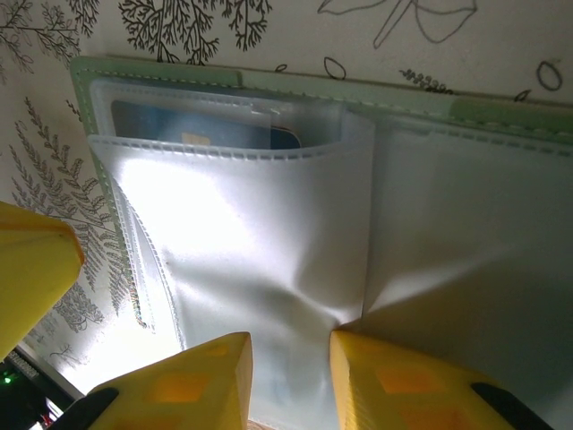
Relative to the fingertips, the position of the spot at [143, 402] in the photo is lower.
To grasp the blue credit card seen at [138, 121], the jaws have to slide left.
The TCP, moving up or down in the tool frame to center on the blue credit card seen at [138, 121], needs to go 6 cm up.
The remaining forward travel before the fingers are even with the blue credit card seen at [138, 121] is 2 cm.
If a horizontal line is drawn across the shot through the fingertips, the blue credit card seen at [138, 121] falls above it.
